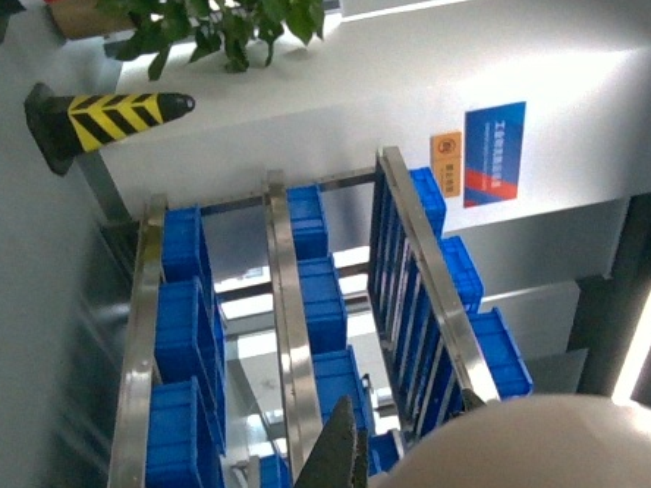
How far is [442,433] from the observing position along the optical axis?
0.268 ft

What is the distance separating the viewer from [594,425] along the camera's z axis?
0.238 feet

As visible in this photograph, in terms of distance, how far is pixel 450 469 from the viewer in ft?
0.24

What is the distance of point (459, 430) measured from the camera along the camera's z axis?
7.9 centimetres

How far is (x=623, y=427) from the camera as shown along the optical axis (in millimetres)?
72

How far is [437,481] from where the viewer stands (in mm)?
72

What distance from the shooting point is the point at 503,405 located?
8.2cm

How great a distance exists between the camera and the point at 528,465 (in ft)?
0.23

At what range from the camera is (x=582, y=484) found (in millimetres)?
66
